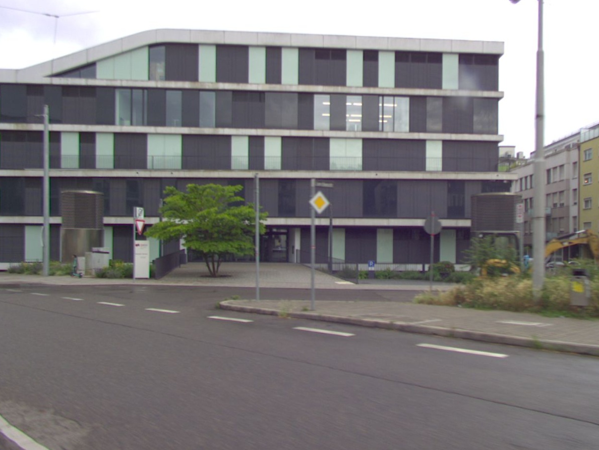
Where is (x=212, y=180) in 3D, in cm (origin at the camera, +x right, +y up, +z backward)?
(-680, 338, -4073)

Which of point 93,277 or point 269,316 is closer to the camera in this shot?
point 269,316

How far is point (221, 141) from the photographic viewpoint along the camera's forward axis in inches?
1672

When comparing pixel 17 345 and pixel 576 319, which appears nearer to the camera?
pixel 17 345

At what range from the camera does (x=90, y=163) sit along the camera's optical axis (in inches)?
1678

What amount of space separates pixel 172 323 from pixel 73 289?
15.8 metres

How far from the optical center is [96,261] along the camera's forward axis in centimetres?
3010

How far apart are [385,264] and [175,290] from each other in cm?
2101

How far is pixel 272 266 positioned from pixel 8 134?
23207mm

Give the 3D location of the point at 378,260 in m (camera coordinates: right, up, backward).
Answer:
(6.72, -2.85, -41.62)

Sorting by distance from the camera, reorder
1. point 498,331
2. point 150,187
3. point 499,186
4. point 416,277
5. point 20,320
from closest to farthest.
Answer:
point 498,331 < point 20,320 < point 416,277 < point 499,186 < point 150,187

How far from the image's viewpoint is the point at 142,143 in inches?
1678

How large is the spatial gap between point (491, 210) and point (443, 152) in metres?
11.3

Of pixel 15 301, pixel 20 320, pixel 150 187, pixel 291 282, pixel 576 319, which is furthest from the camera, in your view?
pixel 150 187

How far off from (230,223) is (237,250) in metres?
1.77

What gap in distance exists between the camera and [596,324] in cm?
1069

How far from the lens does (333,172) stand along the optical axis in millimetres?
42117

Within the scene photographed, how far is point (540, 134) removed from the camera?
12816 mm

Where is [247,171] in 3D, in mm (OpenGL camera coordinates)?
(-4169, 4224, -42321)

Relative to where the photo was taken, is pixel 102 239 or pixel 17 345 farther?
pixel 102 239

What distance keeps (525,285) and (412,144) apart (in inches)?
1157

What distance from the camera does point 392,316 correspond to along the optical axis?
1229 centimetres

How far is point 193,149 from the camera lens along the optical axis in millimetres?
42539
